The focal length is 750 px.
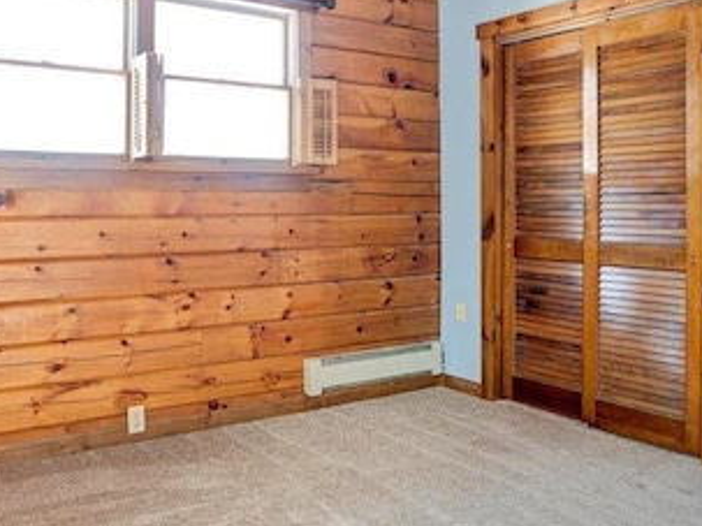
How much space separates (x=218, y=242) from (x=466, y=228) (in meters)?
1.54

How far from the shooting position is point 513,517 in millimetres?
2698

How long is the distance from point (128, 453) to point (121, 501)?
582 millimetres

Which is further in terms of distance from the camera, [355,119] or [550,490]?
[355,119]

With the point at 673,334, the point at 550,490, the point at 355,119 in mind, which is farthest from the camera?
the point at 355,119

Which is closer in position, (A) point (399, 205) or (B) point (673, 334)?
(B) point (673, 334)

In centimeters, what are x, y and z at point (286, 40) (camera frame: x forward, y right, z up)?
(400, -36, 120)

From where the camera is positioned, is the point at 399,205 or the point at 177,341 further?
the point at 399,205

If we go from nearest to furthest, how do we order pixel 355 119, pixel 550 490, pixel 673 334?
1. pixel 550 490
2. pixel 673 334
3. pixel 355 119

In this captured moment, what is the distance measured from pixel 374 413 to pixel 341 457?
0.72 m

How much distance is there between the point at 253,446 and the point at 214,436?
0.25 metres

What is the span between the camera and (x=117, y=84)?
3.40 meters

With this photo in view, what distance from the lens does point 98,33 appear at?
3383 mm

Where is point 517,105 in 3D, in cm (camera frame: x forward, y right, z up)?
(420, 92, 88)

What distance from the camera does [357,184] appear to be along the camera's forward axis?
14.0 feet

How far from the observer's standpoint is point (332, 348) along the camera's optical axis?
419cm

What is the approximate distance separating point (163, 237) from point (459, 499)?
1.81m

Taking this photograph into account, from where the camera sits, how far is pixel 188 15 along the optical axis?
3.68 meters

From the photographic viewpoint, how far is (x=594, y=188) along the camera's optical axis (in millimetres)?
3785

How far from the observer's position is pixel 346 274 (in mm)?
4222

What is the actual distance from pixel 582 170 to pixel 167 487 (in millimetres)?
2518

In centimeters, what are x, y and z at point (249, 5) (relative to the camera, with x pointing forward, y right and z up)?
(383, -53, 133)

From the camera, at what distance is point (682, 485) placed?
3.05 meters
